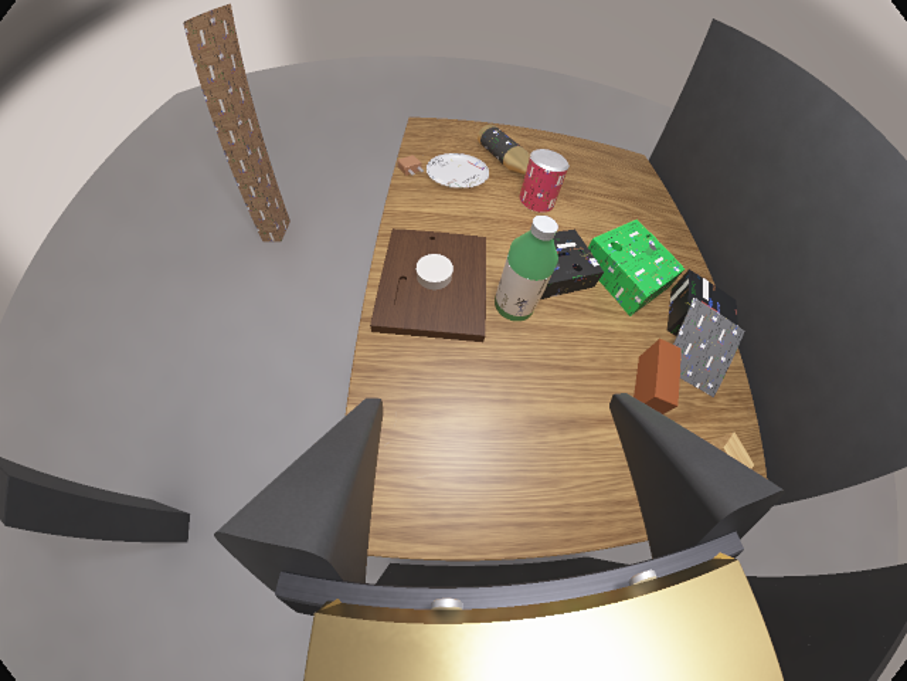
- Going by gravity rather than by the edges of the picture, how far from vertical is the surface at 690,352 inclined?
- 51°
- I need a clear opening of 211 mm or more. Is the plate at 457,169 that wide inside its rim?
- no
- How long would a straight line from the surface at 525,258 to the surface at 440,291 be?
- 147 mm
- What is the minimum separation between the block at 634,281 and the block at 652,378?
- 76 mm
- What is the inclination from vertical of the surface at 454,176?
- 89°
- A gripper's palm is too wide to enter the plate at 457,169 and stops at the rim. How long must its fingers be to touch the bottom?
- 11 mm
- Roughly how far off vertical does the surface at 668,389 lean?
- 90°
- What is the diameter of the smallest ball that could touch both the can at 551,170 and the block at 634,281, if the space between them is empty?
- 125 mm
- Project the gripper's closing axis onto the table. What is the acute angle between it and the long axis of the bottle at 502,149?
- 62°
